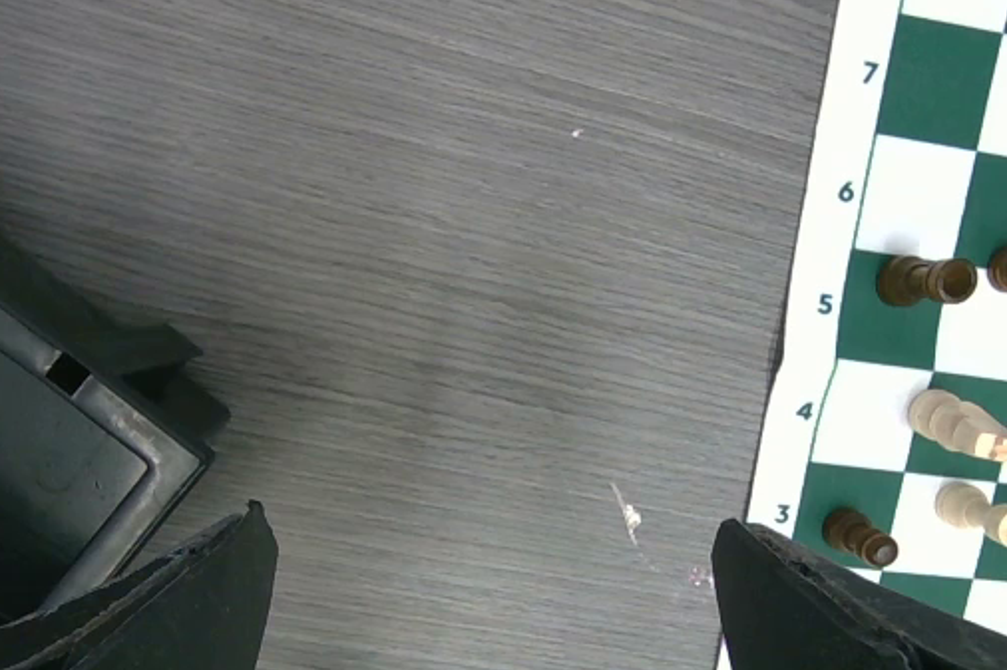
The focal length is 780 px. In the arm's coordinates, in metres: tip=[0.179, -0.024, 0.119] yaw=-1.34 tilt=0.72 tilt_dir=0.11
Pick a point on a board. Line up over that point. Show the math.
Board: at (976, 80)
Where the gripper would land: (467, 443)
Gap right in the image ≈ 0.166 m
Gap up in the image ≈ 0.117 m
Image right, in the arm's axes = (cos(yaw), sin(yaw)) = (cos(-1.34), sin(-1.34)) = (0.229, -0.973)
Image up, in the arm's axes = (-sin(yaw), cos(yaw)) = (0.973, 0.229)
Move = gap right * image right + gap up * image up = 0.166 * (0.229, -0.973) + 0.117 * (0.973, 0.229) = (0.152, -0.135) m
Target = tip + move = (0.179, -0.024) + (0.152, -0.135) = (0.331, -0.159) m
Length of the move = sqrt(0.152^2 + (-0.135)^2) = 0.203 m
Lined up already (within 0.02 m)? 0.203 >= 0.02, so no
